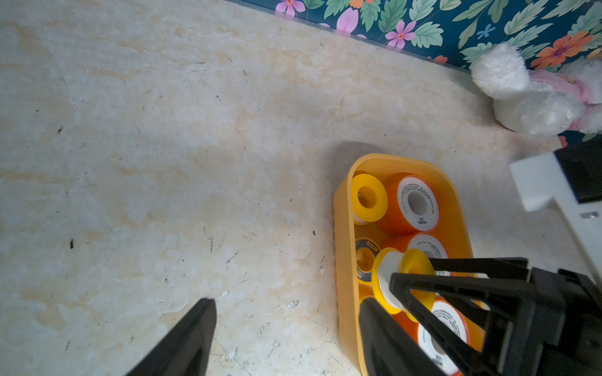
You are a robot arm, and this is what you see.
**Question:** Suppose you drive the end effector forward by 5 cm. Would you still come up short of the white-faced sealing tape spool at (444, 311)?
(a) No
(b) Yes
**Answer:** b

**Question:** To get my fingers lined up with the yellow spool at (368, 193), which way and how far do I move sideways?
(a) 10.0 cm right
(b) 10.0 cm left
**Answer:** a

**Question:** How should I move, left or right, to get my gripper in line with the white-faced sealing tape spool at (444, 311)?
(a) left
(b) right
**Answer:** b

